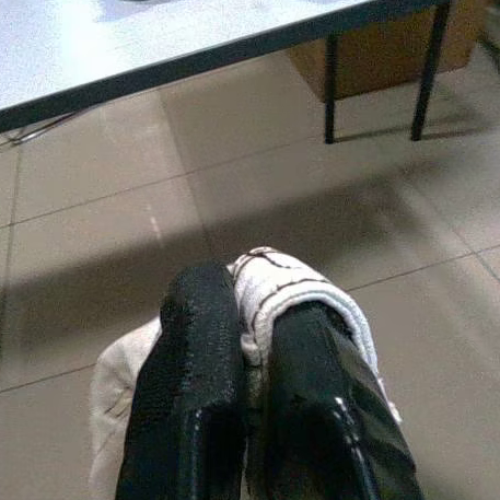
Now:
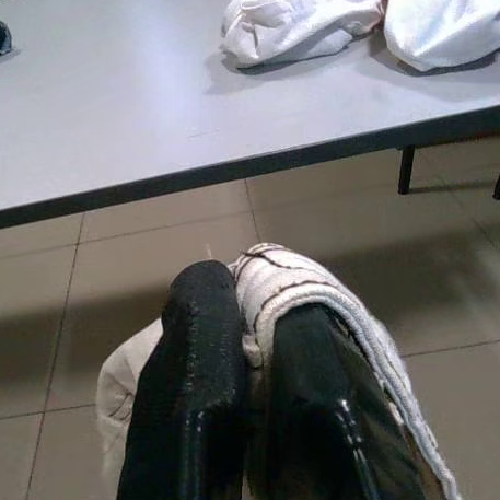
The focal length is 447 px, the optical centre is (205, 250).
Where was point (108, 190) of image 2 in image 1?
[0, 115]
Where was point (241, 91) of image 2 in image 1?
[133, 15]
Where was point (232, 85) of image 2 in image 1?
[123, 11]
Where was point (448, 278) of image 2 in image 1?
[373, 217]
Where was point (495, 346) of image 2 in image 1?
[418, 273]
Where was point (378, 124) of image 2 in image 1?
[256, 28]
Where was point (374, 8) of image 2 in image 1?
out of view
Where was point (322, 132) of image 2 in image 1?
[205, 41]
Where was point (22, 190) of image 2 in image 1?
out of view
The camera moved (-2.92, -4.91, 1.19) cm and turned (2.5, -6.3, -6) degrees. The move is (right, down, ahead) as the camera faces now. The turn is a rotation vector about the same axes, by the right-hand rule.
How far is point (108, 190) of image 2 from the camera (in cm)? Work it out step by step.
Same point in image 1: (0, 115)
Lens distortion: small
With the camera's turn undone = (0, 115) rotated by (-2.5, 6.3, 6) degrees = (72, 124)
Disparity in y = 124 - 190 = -66 px
Pixels from centre = 124 - 250 = -126 px
Depth = (focal length * move down - pixels from centre * move ahead) / disparity = (447 * (-4.91) - (-126) * 1.19) / (-66) = (-2194.77 - (-149.94)) / (-66) = -2044.83 / (-66) = 31.0 cm
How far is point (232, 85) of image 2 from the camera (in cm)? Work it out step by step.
Same point in image 1: (123, 11)
Lens distortion: small
With the camera's turn undone = (123, 11) rotated by (-2.5, 6.3, 6) degrees = (198, 33)
Disparity in y = 33 - 85 = -52 px
Pixels from centre = 33 - 250 = -217 px
Depth = (focal length * move down - pixels from centre * move ahead) / disparity = (447 * (-4.91) - (-217) * 1.19) / (-52) = (-2194.77 - (-258.23)) / (-52) = -1936.54 / (-52) = 37.2 cm
